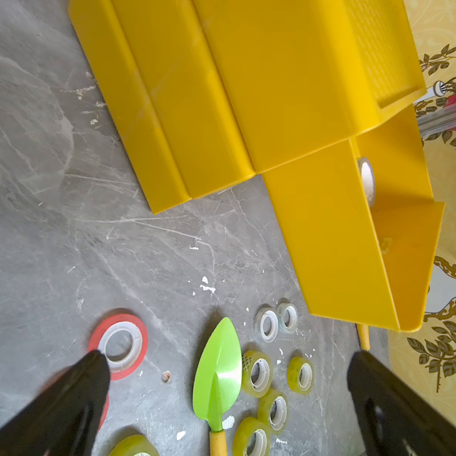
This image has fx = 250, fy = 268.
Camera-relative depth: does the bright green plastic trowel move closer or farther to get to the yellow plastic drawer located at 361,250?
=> closer
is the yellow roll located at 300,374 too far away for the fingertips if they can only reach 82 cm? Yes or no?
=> no
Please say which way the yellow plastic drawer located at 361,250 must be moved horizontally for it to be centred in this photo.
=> left
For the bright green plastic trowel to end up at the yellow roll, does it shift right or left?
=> right
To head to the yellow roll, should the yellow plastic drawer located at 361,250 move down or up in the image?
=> down
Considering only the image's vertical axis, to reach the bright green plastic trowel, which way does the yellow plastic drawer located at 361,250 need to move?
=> down
